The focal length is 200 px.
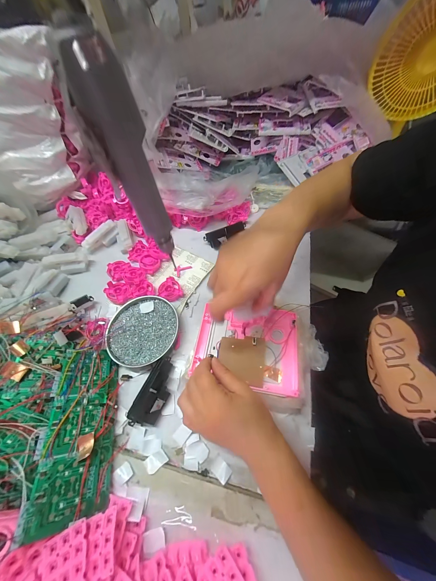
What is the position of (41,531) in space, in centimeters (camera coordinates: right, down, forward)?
(-19.5, 26.5, 22.0)

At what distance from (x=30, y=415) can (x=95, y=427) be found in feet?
0.290

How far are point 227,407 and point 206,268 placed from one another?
0.980 feet

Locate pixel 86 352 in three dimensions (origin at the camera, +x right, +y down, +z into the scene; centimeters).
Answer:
(-22.9, 10.8, 34.8)

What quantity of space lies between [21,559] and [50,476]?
65 millimetres

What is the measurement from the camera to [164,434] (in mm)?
312

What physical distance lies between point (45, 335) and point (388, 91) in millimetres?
885

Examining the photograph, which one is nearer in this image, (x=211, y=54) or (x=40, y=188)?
(x=40, y=188)

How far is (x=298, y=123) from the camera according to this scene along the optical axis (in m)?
0.562

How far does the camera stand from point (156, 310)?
0.398 meters

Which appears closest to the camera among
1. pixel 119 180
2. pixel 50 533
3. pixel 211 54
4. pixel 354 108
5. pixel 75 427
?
pixel 119 180

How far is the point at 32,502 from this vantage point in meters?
0.229

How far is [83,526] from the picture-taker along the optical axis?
229 mm

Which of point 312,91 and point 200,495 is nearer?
point 200,495

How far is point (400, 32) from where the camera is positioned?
0.403 m

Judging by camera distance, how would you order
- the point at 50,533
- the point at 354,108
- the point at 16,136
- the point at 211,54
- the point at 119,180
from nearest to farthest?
the point at 119,180 < the point at 50,533 < the point at 16,136 < the point at 354,108 < the point at 211,54

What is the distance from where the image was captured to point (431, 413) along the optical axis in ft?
0.599

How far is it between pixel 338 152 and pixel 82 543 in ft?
2.810

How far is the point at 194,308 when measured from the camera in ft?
1.367

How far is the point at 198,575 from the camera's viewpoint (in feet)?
0.723

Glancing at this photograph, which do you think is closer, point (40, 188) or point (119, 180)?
point (119, 180)

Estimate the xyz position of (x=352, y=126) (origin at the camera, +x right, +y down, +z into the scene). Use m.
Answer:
(0.368, -0.448, 0.548)

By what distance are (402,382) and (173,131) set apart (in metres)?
0.757
